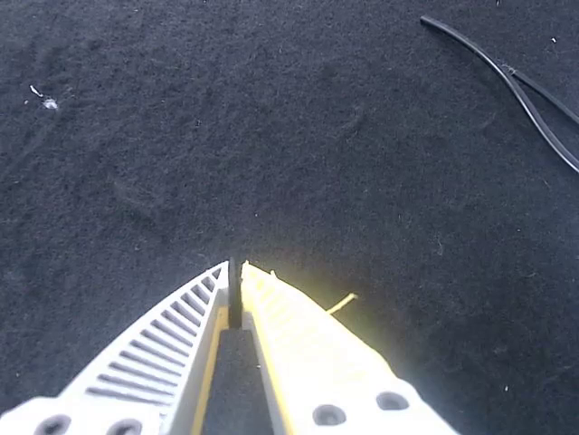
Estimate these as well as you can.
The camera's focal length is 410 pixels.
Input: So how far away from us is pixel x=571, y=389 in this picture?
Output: 0.148 m
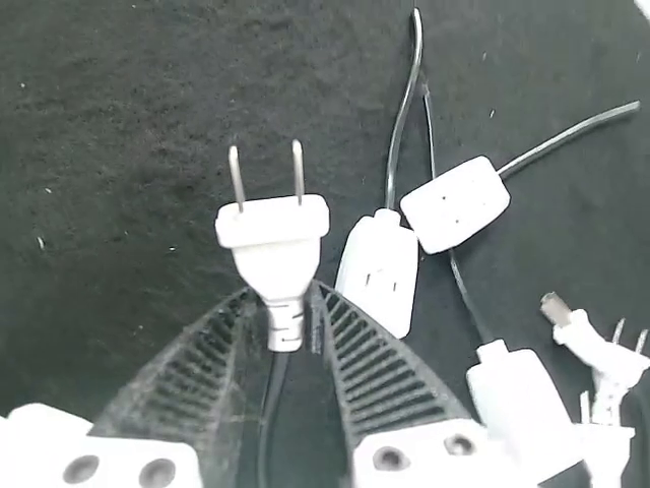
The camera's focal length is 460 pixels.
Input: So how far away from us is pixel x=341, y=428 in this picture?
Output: 0.084 m
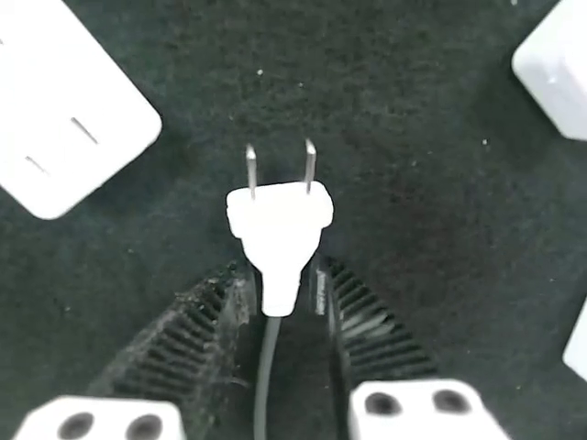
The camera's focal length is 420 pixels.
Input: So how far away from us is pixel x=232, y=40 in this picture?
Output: 0.091 m
